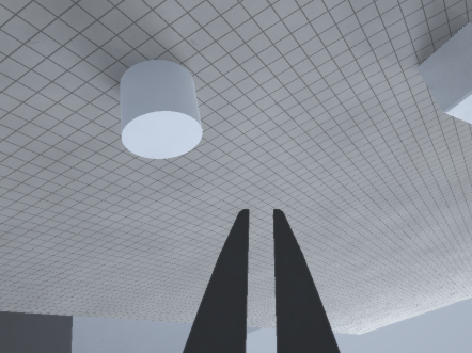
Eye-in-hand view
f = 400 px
hmm, the cap at pixel 159,110... left of my hand or right?
1) left
2) right
1) left
Quick sanity check: is the point at 435,46 closer than 230 mm to the end effector tips?
1) Yes
2) No
1) Yes
How much does the wrist need to advance for the fingertips to be even with the cap at pixel 159,110?
1) 28 mm
2) 46 mm
2) 46 mm
How far ahead, along the approach direction, is the point at 53,81 from the gripper fingers?
1) 67 mm
2) 17 mm
3) 9 mm
4) 34 mm
1) 67 mm
What side-to-side motion aligns the claw with the point at 53,81?
1) 92 mm to the right
2) 92 mm to the left
2) 92 mm to the left
